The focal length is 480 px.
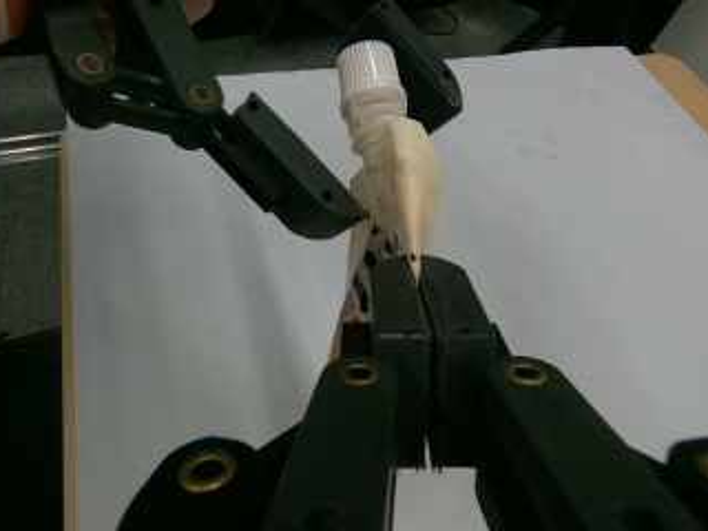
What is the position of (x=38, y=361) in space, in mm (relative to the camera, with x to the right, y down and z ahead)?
(-241, 74, 375)

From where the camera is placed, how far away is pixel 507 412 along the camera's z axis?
6.2 cm

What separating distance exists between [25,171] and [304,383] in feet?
3.98

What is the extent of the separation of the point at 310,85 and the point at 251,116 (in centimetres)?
28.8

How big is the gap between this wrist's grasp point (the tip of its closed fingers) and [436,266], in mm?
17

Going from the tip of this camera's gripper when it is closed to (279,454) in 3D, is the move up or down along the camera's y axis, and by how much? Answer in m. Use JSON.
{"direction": "down", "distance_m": 0.018}

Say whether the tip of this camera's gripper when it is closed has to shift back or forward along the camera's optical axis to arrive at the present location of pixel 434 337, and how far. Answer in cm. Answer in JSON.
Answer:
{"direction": "back", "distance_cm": 3.3}

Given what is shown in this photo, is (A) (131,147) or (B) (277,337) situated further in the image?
(A) (131,147)

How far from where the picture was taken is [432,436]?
8.0 cm

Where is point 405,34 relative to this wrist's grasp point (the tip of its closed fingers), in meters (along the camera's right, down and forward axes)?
(0.003, -0.076, 0.031)

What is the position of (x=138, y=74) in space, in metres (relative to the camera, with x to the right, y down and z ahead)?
(-0.052, -0.046, 0.117)

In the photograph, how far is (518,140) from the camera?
1.235 feet

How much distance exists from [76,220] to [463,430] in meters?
0.30

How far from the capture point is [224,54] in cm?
135.4

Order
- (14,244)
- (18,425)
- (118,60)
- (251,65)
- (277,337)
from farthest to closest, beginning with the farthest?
(251,65) > (14,244) > (18,425) > (277,337) > (118,60)

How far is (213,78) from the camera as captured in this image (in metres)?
0.12

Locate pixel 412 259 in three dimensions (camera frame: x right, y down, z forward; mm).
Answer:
(12, -1, 96)

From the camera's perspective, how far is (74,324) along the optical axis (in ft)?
0.85

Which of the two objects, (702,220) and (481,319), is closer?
(481,319)

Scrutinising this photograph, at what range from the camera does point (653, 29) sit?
4.073 feet

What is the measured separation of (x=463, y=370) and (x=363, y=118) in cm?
7.1

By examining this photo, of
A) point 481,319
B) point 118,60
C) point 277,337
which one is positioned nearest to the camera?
point 481,319

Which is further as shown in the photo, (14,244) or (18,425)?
(14,244)

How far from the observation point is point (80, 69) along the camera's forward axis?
0.11 m

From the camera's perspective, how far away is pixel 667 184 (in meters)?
0.36

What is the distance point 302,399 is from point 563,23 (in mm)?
1449
